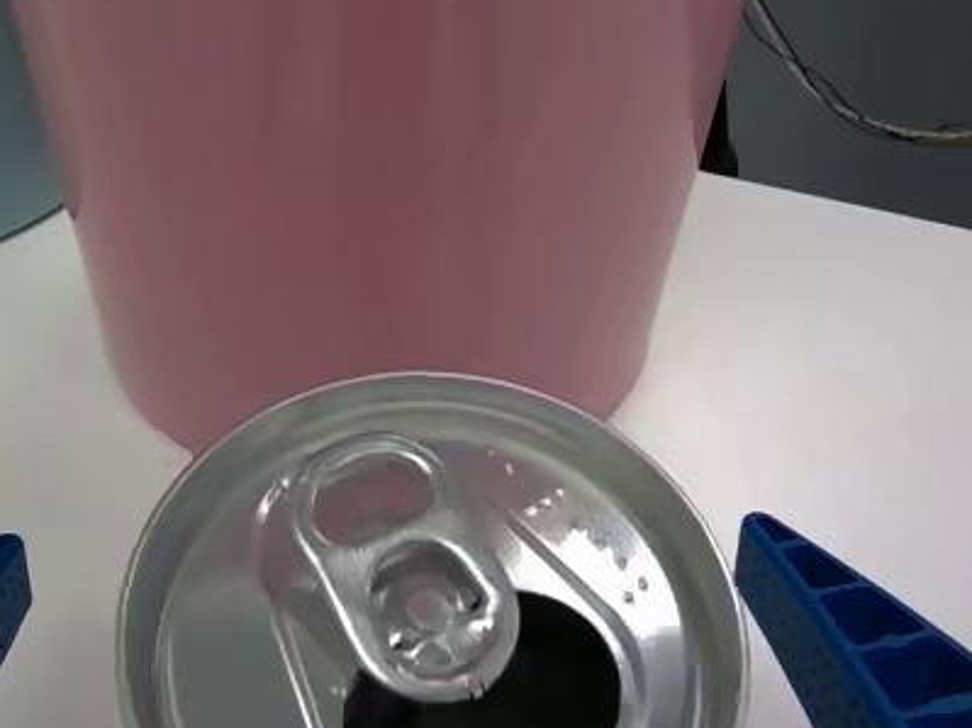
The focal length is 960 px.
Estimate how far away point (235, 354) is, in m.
0.188
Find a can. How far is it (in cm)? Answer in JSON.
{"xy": [400, 709], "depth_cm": 7.6}
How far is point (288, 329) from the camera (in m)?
0.179
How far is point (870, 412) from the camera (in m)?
0.233
